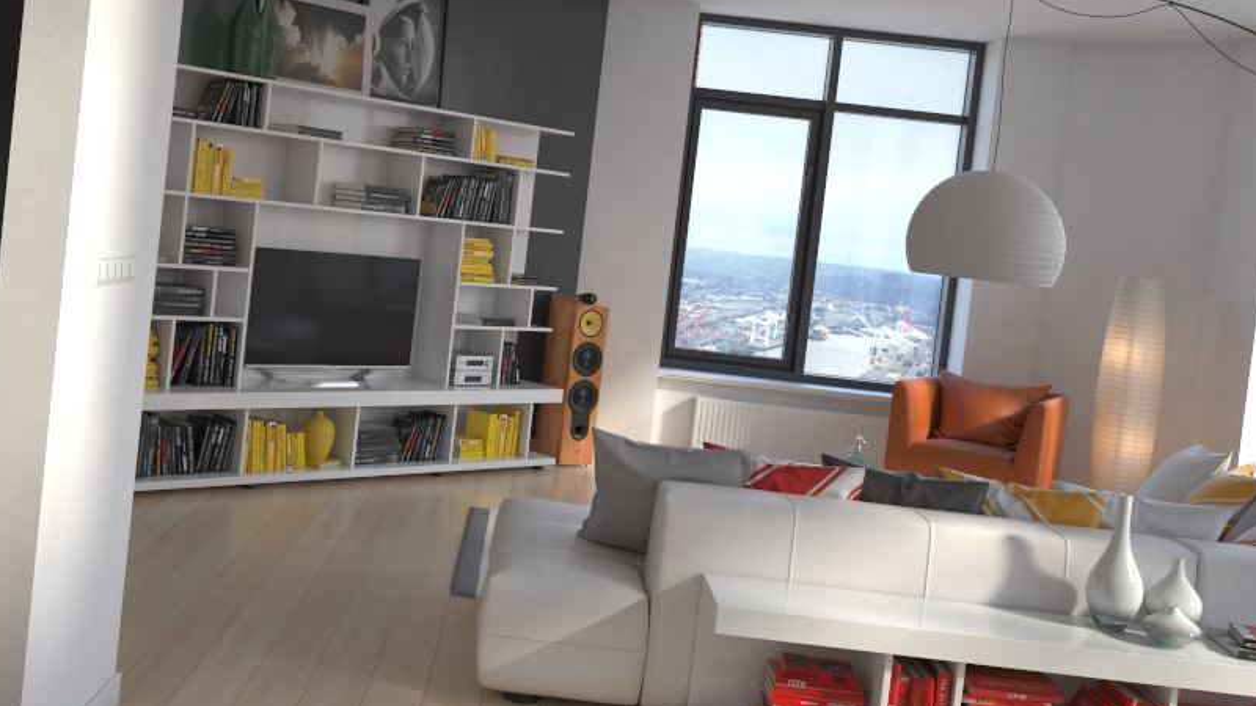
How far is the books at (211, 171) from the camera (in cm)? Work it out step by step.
Opposite edges: (213, 142), (211, 193)
Real span: about 25.3 cm
Apparent span = sqrt((213 - 211)^2 + (193 - 142)^2) = 51 px
Focal length: about 1390 px
Distance = focal length * real span / apparent span = 1390 * 25.3 / 51 = 689.5 cm
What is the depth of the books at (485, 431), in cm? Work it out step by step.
Opposite edges: (489, 411), (488, 458)
Real span: about 28.4 cm
Apparent span = sqrt((489 - 488)^2 + (458 - 411)^2) = 47 px
Distance = focal length * real span / apparent span = 1390 * 28.4 / 47 = 839.9 cm
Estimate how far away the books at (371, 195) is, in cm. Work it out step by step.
Opposite edges: (333, 193), (410, 201)
Real span: about 42.6 cm
Apparent span = sqrt((410 - 333)^2 + (201 - 193)^2) = 77 px
Distance = focal length * real span / apparent span = 1390 * 42.6 / 77 = 769.0 cm
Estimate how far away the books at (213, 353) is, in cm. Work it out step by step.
Opposite edges: (215, 325), (208, 385)
Real span: about 30.6 cm
Apparent span = sqrt((215 - 208)^2 + (385 - 325)^2) = 60 px
Distance = focal length * real span / apparent span = 1390 * 30.6 / 60 = 708.9 cm
